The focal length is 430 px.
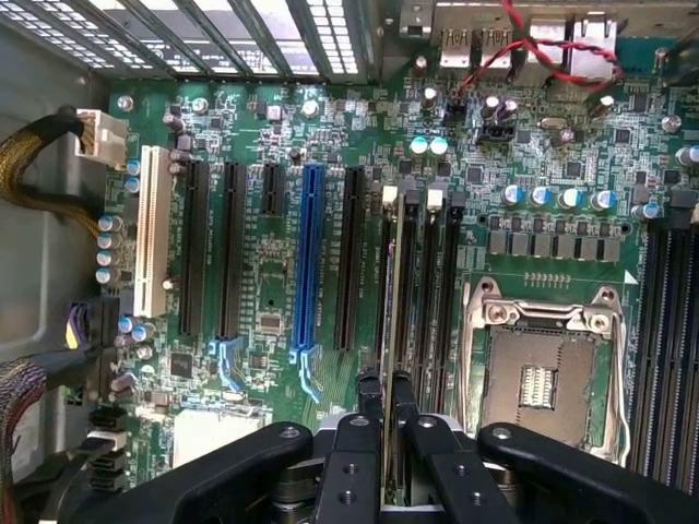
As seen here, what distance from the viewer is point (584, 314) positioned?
0.659 feet

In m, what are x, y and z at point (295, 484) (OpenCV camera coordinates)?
(-0.012, 0.049, 0.097)

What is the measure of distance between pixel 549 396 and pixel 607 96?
142 millimetres

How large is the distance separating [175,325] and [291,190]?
95 mm

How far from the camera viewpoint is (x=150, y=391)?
0.760ft

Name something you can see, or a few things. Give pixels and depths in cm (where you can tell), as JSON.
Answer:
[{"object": "motherboard", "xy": [268, 278], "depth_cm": 22.3}, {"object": "square processor socket", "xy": [546, 371], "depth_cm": 20.7}, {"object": "ram", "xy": [390, 289]}]

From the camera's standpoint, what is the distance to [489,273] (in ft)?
0.687

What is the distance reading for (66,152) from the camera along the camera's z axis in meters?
0.213

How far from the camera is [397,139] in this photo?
213mm

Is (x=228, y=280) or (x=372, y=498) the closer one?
(x=372, y=498)

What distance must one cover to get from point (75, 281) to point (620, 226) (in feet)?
0.894

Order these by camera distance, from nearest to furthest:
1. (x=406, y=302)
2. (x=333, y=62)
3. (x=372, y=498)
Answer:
(x=372, y=498) → (x=333, y=62) → (x=406, y=302)

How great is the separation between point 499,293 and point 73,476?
0.738ft

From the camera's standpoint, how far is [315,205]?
209 mm

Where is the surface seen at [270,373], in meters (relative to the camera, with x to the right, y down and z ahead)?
(-0.041, 0.056, 0.224)

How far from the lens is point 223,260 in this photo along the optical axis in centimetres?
21.8

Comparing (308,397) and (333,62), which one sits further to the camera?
(308,397)

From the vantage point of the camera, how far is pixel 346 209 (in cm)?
20.7
